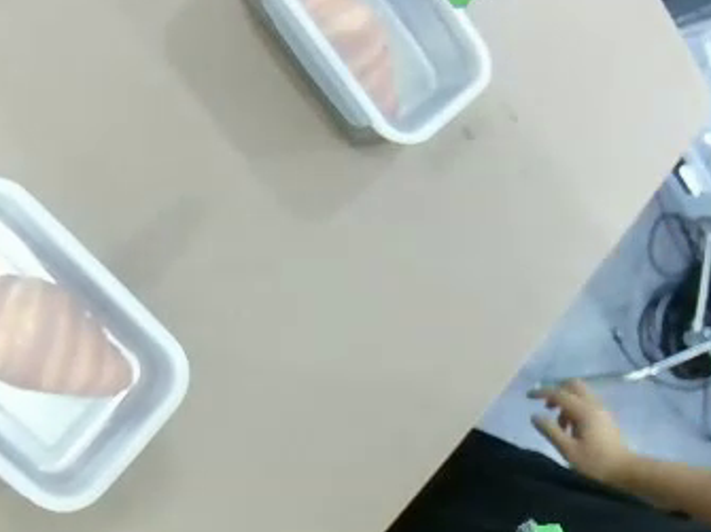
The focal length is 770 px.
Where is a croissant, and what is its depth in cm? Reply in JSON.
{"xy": [28, 333], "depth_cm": 45.1}
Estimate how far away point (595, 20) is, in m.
0.70
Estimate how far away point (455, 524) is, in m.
0.65
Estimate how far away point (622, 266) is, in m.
1.89
